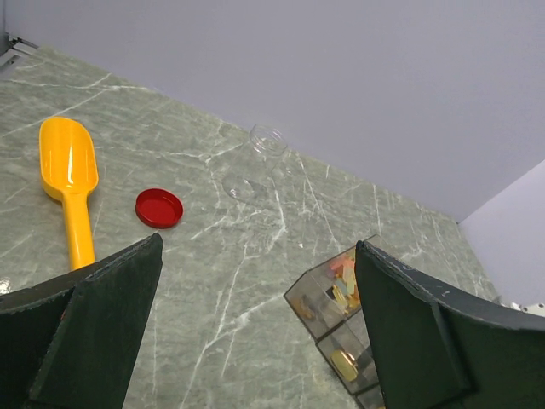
How much space is there between your fingertips and the red lid at (159, 209)?
Approximately 14.1in.
How far should the end effector advance along its axis to be level with the yellow scoop at (66, 151)?
Approximately 8.6in.
Is the yellow scoop at (66, 151) on the gripper's right or left side?
Left.
